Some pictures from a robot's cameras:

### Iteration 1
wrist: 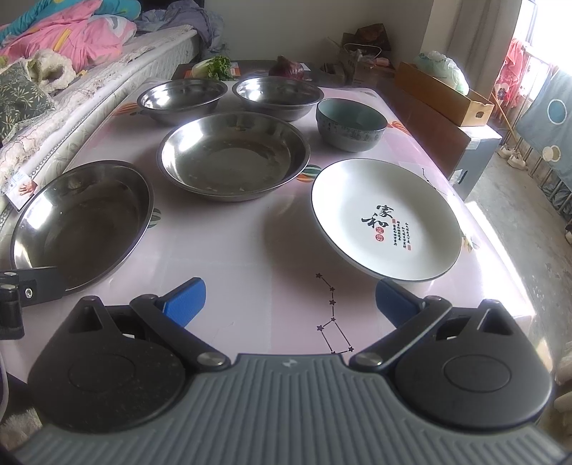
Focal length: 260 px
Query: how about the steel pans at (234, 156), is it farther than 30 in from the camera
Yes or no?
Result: No
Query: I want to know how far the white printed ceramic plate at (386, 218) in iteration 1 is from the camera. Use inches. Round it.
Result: 12 in
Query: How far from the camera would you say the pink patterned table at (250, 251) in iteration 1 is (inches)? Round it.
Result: 11 in

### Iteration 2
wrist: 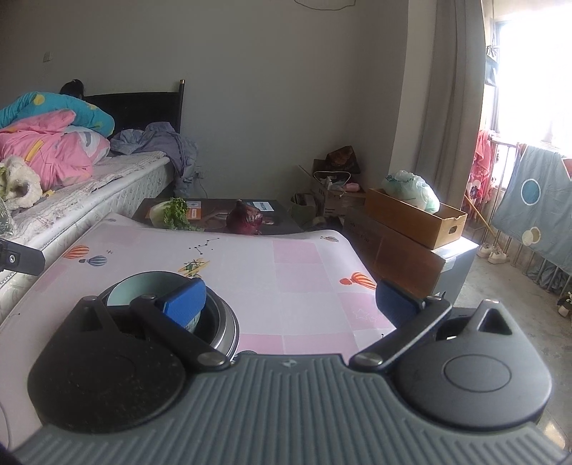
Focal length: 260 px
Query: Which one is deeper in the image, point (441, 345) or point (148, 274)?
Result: Point (148, 274)
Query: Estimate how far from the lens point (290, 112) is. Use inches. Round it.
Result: 75 in
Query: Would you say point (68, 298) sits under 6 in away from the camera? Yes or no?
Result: No
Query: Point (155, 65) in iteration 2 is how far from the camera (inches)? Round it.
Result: 63 in
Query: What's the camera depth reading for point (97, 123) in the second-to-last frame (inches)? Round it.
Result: 22 in
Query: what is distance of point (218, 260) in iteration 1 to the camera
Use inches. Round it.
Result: 10 in
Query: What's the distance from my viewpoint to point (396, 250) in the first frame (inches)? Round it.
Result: 11 in
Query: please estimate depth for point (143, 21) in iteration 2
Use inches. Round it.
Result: 57 in
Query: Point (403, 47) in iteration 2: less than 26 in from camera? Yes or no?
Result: No
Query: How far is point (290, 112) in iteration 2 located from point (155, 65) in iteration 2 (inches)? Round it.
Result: 44 in
